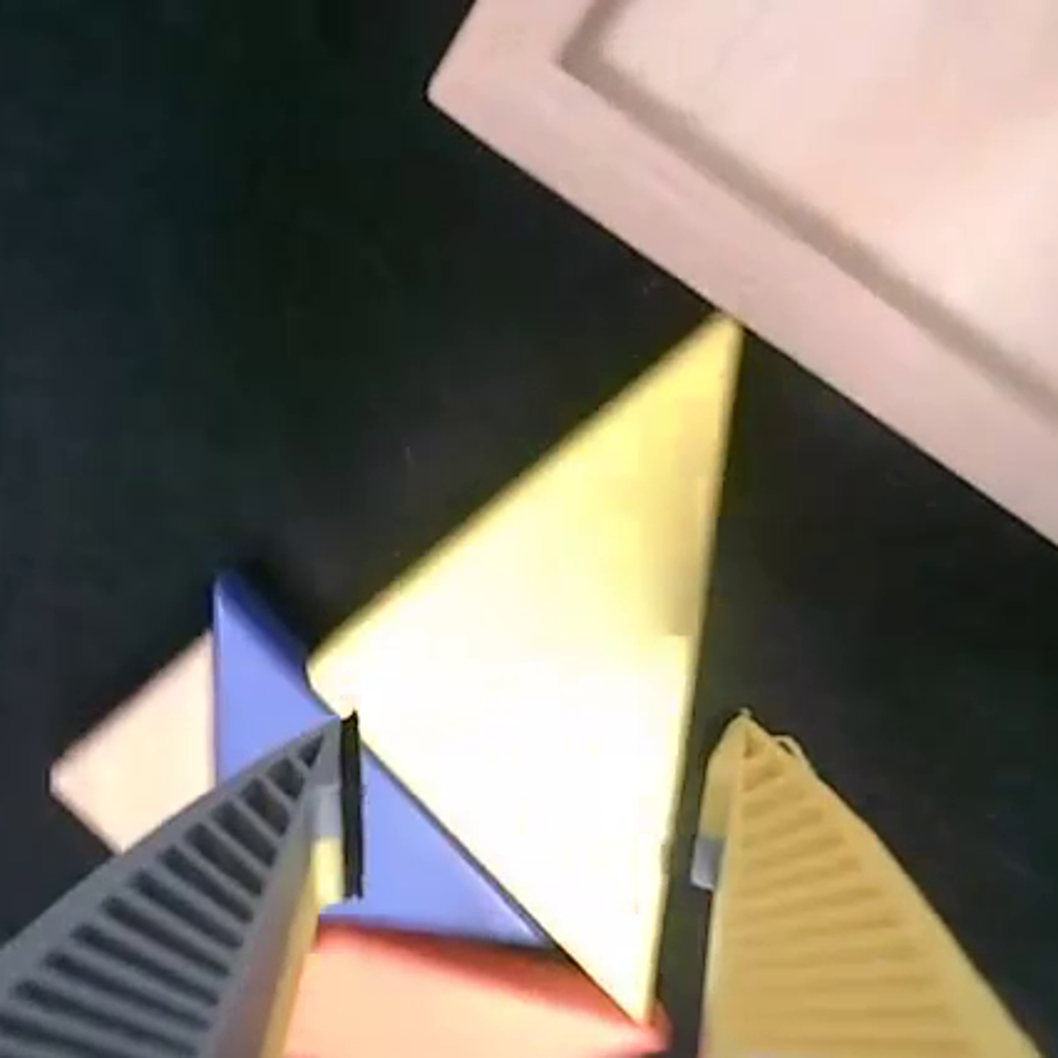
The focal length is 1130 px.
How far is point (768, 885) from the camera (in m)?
0.101
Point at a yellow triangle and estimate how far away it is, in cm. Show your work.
Location: (520, 671)
Opposite edges: (349, 624), (691, 670)
Size in pixels = √((691 - 349)² + (670 - 624)²) = 345 px
Physical size ≈ 4.5 cm
Distance = focal length × physical size / size in pixels = 1130 × 4.5 / 345 = 14.7 cm
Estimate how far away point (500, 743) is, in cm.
15.4
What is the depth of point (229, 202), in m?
0.135
